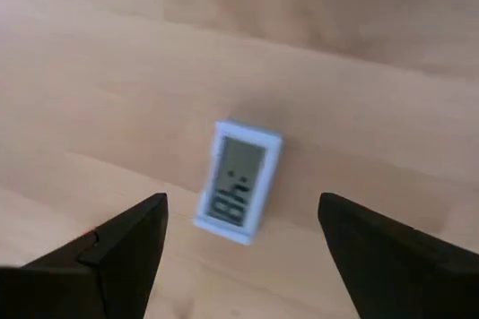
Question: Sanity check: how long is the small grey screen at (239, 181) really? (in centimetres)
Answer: 6.3

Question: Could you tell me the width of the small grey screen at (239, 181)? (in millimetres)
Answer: 34

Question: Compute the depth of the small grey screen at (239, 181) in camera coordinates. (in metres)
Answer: 0.160

